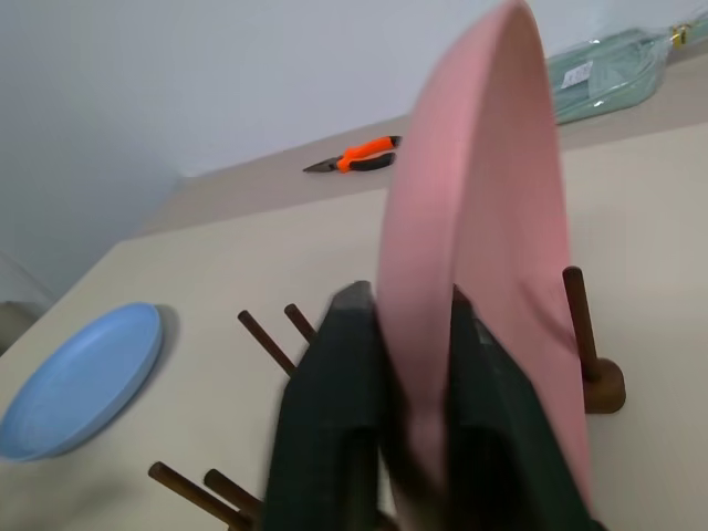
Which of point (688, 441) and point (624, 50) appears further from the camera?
point (624, 50)

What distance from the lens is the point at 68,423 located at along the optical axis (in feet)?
1.407

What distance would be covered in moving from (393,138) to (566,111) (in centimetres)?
20.9

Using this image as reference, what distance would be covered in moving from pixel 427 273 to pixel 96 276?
79.3cm

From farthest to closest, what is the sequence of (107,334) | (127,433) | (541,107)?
1. (107,334)
2. (127,433)
3. (541,107)

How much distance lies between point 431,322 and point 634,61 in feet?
1.606

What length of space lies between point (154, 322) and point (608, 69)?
542 millimetres

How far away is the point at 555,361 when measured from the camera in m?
0.187

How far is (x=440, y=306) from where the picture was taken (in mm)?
63

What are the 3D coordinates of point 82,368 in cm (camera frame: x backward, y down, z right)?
(-49.6, 11.8, -30.3)

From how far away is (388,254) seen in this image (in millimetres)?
70

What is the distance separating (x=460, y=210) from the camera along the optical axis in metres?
0.064

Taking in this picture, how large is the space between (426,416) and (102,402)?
1.512 feet

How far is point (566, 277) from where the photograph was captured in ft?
0.578

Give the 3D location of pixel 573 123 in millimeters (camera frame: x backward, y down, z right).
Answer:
(-429, -141, 223)

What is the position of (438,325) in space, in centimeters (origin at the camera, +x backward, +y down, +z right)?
(-6.3, 0.9, 1.3)

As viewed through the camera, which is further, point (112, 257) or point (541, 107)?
point (112, 257)

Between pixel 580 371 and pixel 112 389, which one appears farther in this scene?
pixel 112 389

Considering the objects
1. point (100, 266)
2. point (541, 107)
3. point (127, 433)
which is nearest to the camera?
point (541, 107)

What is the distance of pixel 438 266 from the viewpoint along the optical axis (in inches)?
2.49

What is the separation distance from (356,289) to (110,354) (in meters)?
0.504

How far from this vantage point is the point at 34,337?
647mm

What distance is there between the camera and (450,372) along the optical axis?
62mm
